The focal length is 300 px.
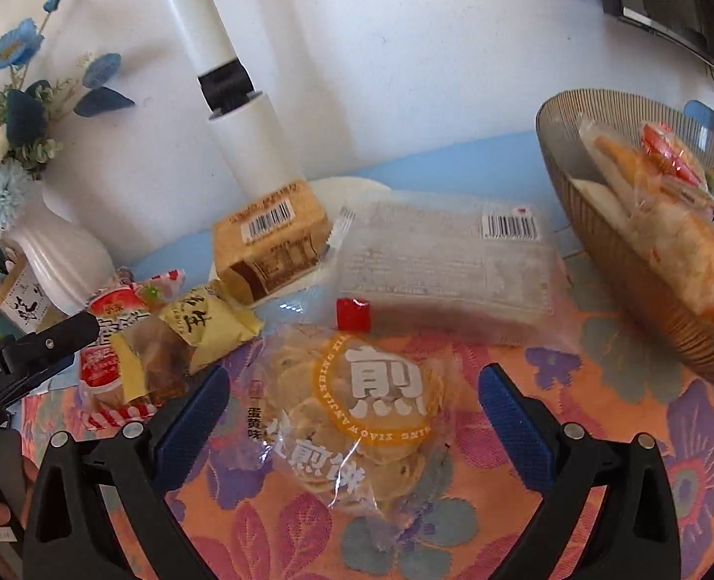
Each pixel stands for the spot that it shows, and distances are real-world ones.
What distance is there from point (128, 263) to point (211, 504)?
1.076 ft

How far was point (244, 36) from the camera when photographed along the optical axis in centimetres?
16.8

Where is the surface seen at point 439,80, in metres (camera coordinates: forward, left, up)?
(0.225, -0.078, 0.194)

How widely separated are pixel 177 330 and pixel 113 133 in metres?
0.229

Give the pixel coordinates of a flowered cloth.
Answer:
(622,360)

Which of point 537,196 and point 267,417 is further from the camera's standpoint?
point 537,196

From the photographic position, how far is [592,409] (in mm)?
103

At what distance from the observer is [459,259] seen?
14.1cm

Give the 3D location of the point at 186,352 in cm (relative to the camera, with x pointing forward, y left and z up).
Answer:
(14.2, 9.2, -3.4)

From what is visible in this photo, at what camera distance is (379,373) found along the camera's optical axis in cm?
11.1

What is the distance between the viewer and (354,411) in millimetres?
100

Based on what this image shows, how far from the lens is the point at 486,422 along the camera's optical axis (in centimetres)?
11.8

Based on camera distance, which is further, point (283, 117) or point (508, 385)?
point (283, 117)

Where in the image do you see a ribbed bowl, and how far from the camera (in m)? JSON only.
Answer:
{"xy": [597, 242], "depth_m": 0.095}

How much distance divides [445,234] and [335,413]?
4.11 inches

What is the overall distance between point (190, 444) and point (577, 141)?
0.273 metres

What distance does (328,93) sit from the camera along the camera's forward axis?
225 millimetres

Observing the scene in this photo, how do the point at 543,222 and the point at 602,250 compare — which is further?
the point at 543,222

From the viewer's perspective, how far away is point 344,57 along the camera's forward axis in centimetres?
20.1
